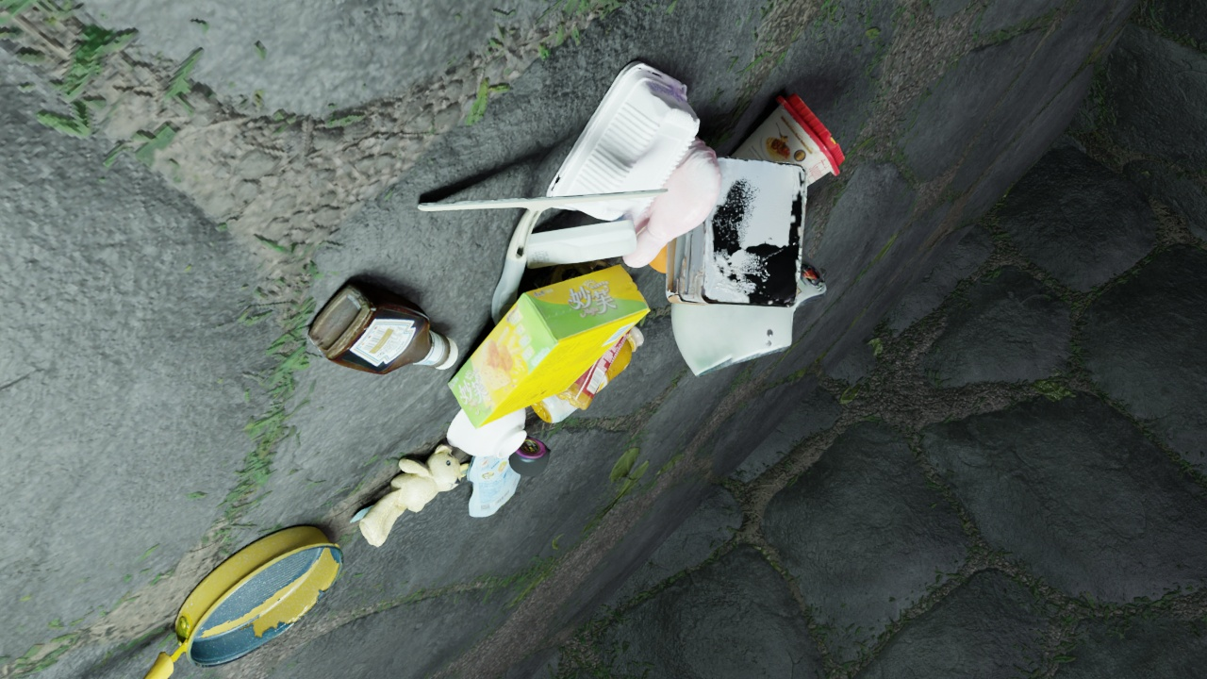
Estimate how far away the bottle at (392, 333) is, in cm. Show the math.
Opposite edges: (321, 311), (455, 363)
Actual size ≈ 14.1 cm
Size in the image = √((455 − 321)² + (363 − 311)²) = 144 px
Focal length ≈ 870 px
Distance = focal length × actual size ÷ size in the image = 870 × 14.1 ÷ 144 = 85.2 cm
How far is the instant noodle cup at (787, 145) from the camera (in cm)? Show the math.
Opposite edges: (764, 118), (837, 176)
Actual size ≈ 12.6 cm
Size in the image = √((837 − 764)² + (176 − 118)²) = 93 px
Distance = focal length × actual size ÷ size in the image = 870 × 12.6 ÷ 93 = 117.9 cm
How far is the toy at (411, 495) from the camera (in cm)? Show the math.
Opposite edges: (358, 527), (452, 454)
Actual size ≈ 15.2 cm
Size in the image = √((452 − 358)² + (527 − 454)²) = 119 px
Distance = focal length × actual size ÷ size in the image = 870 × 15.2 ÷ 119 = 111.1 cm
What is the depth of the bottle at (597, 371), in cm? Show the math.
Opposite edges: (539, 418), (644, 337)
Actual size ≈ 18.9 cm
Size in the image = √((644 − 539)² + (418 − 337)²) = 133 px
Distance = focal length × actual size ÷ size in the image = 870 × 18.9 ÷ 133 = 123.6 cm
